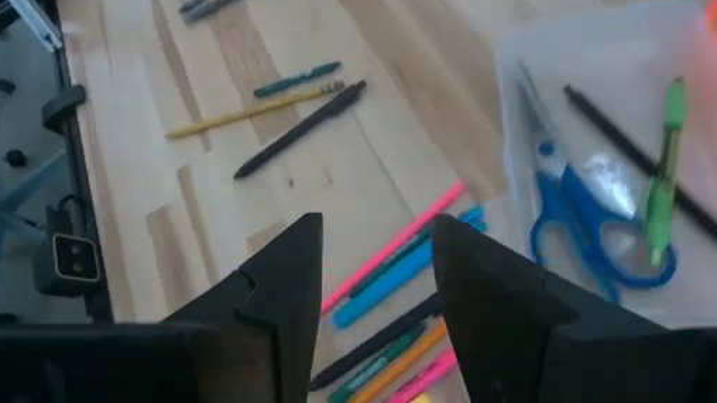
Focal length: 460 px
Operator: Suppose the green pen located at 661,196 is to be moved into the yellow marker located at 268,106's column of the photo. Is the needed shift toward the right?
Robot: no
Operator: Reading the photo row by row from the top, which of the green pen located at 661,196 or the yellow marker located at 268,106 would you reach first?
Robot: the yellow marker
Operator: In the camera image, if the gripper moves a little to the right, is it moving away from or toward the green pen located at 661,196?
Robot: toward
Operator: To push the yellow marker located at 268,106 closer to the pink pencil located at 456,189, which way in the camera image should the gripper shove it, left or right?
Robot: right
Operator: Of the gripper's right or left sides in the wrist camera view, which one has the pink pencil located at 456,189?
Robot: right
